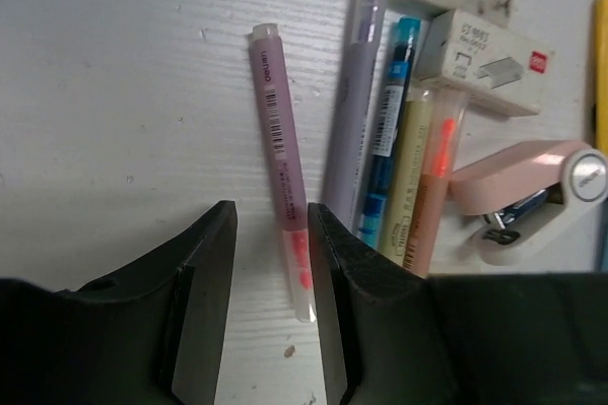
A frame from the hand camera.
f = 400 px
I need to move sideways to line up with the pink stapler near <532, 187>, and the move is 11 centimetres to the right.
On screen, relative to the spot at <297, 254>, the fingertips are higher.
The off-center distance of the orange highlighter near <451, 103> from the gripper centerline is 8 centimetres to the right.
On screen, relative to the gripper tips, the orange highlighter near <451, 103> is higher.
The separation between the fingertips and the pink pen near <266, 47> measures 6 centimetres.
